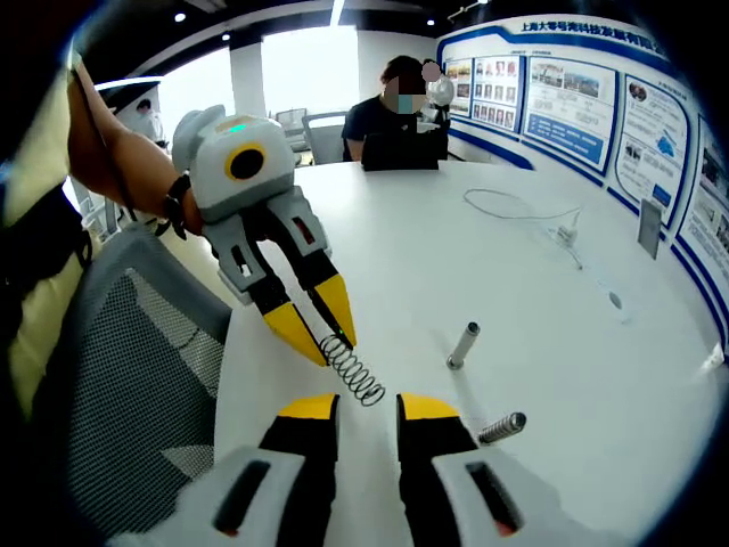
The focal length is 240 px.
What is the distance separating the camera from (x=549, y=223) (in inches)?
16.88

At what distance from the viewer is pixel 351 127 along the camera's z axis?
0.812 metres

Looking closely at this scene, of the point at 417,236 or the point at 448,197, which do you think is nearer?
the point at 417,236

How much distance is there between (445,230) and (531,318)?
0.676 ft

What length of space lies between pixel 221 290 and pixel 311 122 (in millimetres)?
1152

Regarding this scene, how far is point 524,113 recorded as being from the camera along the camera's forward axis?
179.4 cm

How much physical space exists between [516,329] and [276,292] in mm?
250

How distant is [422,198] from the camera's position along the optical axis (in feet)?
1.582

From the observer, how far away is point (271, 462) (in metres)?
0.049

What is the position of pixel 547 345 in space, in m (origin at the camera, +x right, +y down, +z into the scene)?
(0.206, 0.075, 0.214)

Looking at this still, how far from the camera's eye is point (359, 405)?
185mm

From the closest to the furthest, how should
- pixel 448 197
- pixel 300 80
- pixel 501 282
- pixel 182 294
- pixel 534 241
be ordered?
pixel 182 294
pixel 501 282
pixel 534 241
pixel 448 197
pixel 300 80

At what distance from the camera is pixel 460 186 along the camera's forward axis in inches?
21.83

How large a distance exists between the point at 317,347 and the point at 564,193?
3.245ft

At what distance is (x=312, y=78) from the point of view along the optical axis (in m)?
2.939

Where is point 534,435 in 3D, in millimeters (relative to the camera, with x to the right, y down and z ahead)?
(151, 141, 145)

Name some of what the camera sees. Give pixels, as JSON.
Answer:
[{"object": "mesh chair", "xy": [137, 388]}]

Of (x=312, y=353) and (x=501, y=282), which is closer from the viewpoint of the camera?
(x=312, y=353)
